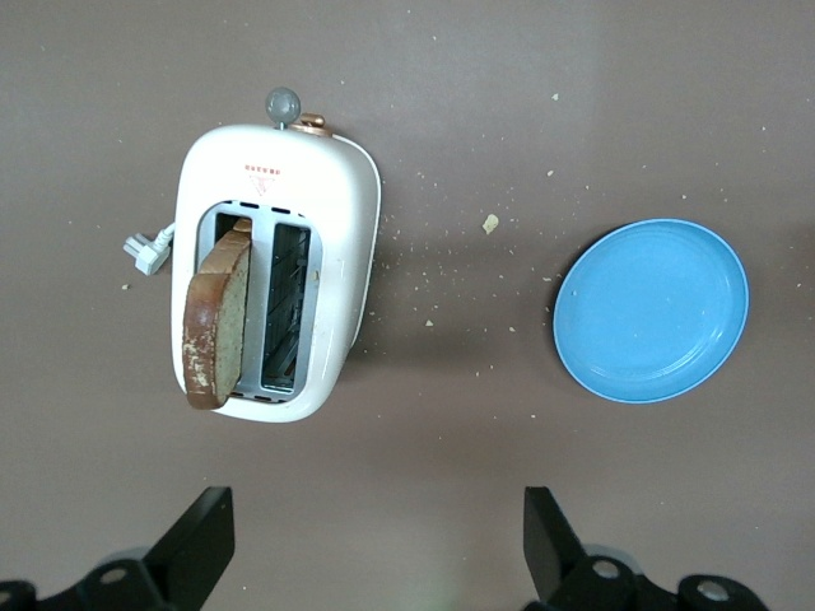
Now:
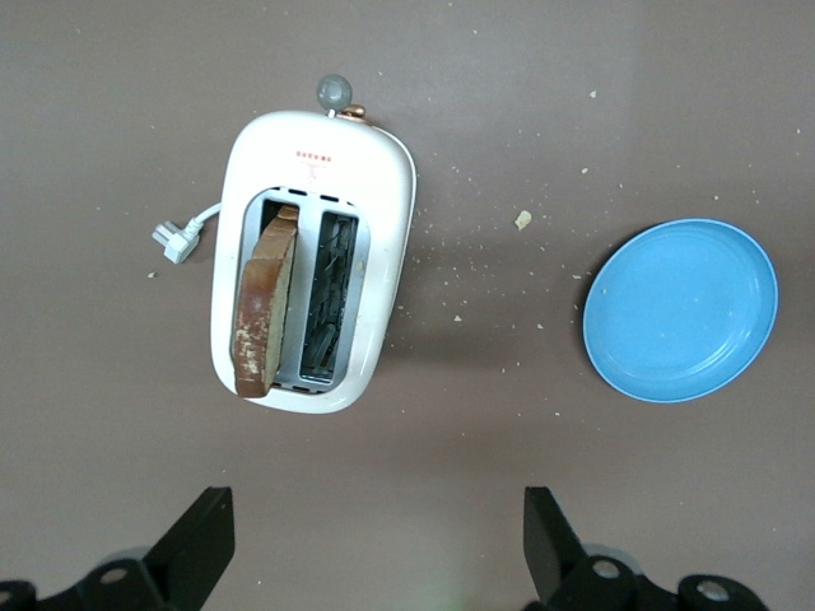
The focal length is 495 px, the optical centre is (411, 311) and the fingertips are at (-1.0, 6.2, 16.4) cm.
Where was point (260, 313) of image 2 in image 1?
[205, 327]
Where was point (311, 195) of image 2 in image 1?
[263, 207]
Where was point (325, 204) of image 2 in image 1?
[277, 216]
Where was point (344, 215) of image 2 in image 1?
[298, 226]
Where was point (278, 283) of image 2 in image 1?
[226, 296]
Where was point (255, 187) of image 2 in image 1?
[207, 202]
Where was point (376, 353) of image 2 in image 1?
[338, 361]
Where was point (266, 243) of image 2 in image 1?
[215, 257]
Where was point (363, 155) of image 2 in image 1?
[312, 167]
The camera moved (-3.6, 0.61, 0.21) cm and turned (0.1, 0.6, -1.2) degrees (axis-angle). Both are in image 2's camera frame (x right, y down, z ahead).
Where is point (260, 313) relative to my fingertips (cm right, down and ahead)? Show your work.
Same point in image 1: (205, 327)
Lens distortion: small
Without the rotation = (205, 327) rotated by (-0.1, -0.6, 1.2) degrees = (199, 324)
Shift in x = 199 − 260 = -61 px
Pixels from centre = 199 − 411 = -212 px
Depth = (focal length × move right − pixels from centre × move ahead) / shift = (495 × (-3.6) − (-212) × 0.21) / (-61) = (-1782 − (-44.52)) / (-61) = -1737.48 / (-61) = 28.5 cm
Right of the camera = (x − centre x) × depth / focal length = (260 − 411) × 28.5 / 495 = -8.7 cm
Down from the camera = (y − centre y) × depth / focal length = (313 − 311) × 28.5 / 495 = 0.1 cm
Offset = (right, down, depth) − fingertips = (-8.7, 0.1, 28.5) − (-1.0, 6.2, 16.4) = (-7.7, -6.1, 12.1) cm
Between the fingers? no
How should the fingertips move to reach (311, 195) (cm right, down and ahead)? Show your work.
Same point in image 1: (263, 207)
Lens distortion: small
Without the rotation = (263, 207) rotated by (-0.1, -0.6, 1.2) degrees = (260, 204)
Shift in x = 260 − 311 = -51 px
Pixels from centre = 260 − 411 = -151 px
Depth = (focal length × move right − pixels from centre × move ahead) / shift = (495 × (-3.6) − (-151) × 0.21) / (-51) = (-1782 − (-31.71)) / (-51) = -1750.29 / (-51) = 34.3 cm
Right of the camera = (x − centre x) × depth / focal length = (311 − 411) × 34.3 / 495 = -6.9 cm
Down from the camera = (y − centre y) × depth / focal length = (195 − 311) × 34.3 / 495 = -8.0 cm
Offset = (right, down, depth) − fingertips = (-6.9, -8.0, 34.3) − (-1.0, 6.2, 16.4) = (-5.9, -14.2, 17.9) cm
Between the fingers? no
